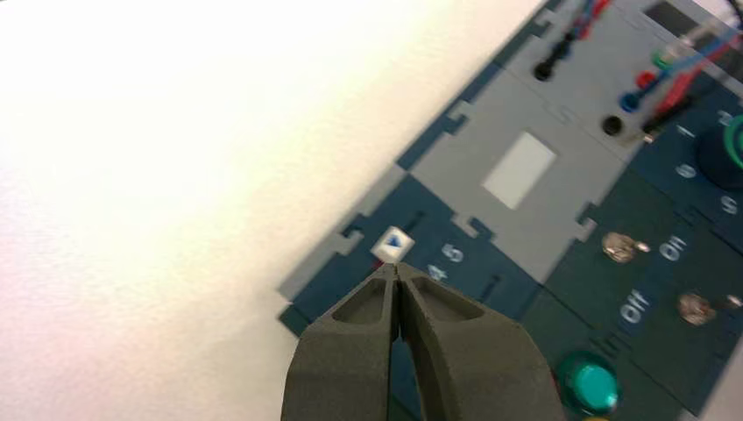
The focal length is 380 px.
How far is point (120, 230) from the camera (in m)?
0.280
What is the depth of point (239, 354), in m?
0.267
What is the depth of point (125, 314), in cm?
26.6
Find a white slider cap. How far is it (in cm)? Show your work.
Pixel: (392, 243)
Edges: (381, 260), (403, 232)
Size in pixels = √((403 - 381)² + (260 - 232)²) = 36 px
Physical size ≈ 1.9 cm
Distance = focal length · physical size / size in pixels = 380 · 1.9 / 36 = 20.1 cm
